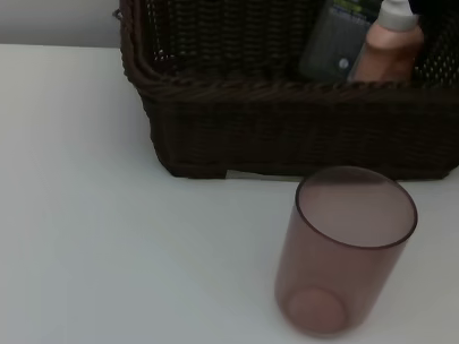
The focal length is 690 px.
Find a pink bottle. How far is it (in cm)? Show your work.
Position in the image: (394, 37)
Edges: (367, 34), (417, 52)
Size in the image = √((417 - 367)² + (52 - 34)²) = 53 px
Actual size ≈ 4.1 cm
Depth = focal length · actual size / size in the image = 690 · 4.1 / 53 = 53.4 cm
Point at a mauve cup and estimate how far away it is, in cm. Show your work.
Position in the image: (354, 218)
Edges: (296, 328), (374, 172)
Size in the image = √((374 - 296)² + (328 - 172)²) = 174 px
Actual size ≈ 10.7 cm
Depth = focal length · actual size / size in the image = 690 · 10.7 / 174 = 42.4 cm
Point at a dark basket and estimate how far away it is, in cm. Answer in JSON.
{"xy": [211, 62], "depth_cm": 63.3}
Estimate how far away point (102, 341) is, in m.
0.44
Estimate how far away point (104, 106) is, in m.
0.59
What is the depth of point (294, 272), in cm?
41.6
